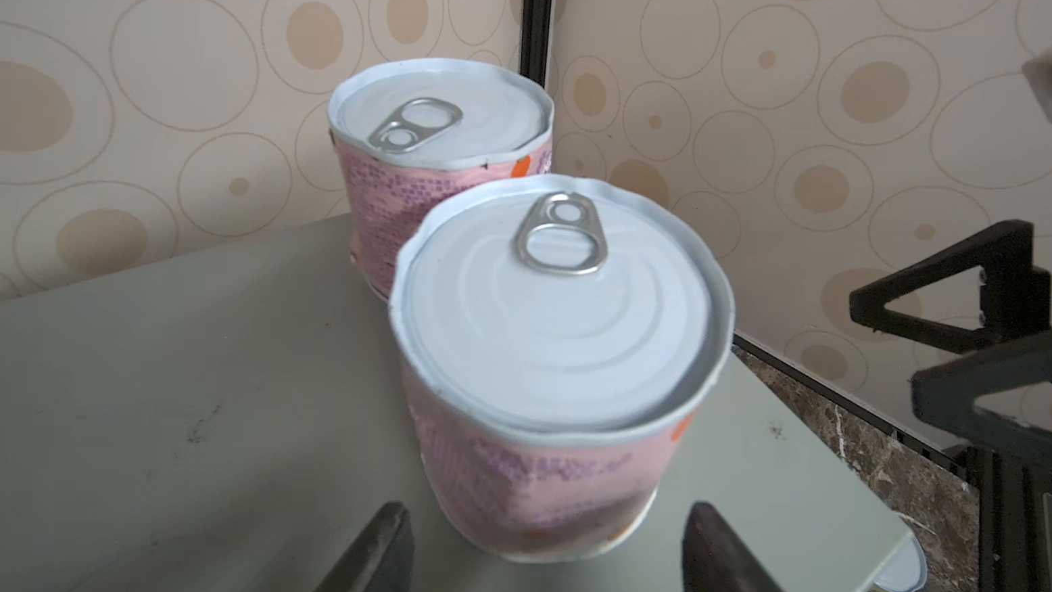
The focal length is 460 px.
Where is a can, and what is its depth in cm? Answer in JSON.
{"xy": [441, 126], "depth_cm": 14.6}
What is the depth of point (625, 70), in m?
0.63
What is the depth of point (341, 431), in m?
0.14
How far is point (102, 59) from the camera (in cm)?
33.2
